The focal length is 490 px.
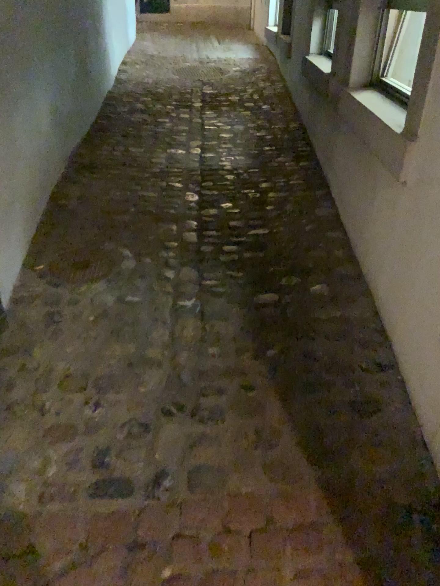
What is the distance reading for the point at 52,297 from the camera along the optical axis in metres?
1.97

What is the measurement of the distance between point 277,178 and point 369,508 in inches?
84.7

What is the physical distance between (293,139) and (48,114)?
176 centimetres

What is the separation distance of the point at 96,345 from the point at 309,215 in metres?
1.40

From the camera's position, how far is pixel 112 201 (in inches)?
107

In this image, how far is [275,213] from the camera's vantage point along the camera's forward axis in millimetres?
2648

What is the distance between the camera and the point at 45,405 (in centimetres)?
153

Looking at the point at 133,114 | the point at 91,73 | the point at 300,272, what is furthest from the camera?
the point at 133,114

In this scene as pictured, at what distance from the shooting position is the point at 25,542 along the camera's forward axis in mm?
1185

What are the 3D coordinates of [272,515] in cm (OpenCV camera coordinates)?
(14, 59, 126)

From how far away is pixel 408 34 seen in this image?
1.87 meters

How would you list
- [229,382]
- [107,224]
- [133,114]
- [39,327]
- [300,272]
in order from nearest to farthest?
[229,382], [39,327], [300,272], [107,224], [133,114]

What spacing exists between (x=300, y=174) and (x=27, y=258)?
1733mm

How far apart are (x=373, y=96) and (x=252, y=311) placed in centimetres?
115

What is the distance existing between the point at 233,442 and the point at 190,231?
130 cm

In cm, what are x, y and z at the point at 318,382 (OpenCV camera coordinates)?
(33, 32, 163)

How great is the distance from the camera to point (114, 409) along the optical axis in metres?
1.53

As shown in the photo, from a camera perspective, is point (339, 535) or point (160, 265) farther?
point (160, 265)

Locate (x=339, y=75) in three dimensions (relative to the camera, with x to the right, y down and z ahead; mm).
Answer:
(653, -1148, 2648)

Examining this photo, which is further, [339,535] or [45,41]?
[45,41]

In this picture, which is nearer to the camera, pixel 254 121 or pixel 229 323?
pixel 229 323

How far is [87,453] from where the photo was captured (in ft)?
4.57

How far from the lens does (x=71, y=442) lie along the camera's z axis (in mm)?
1424
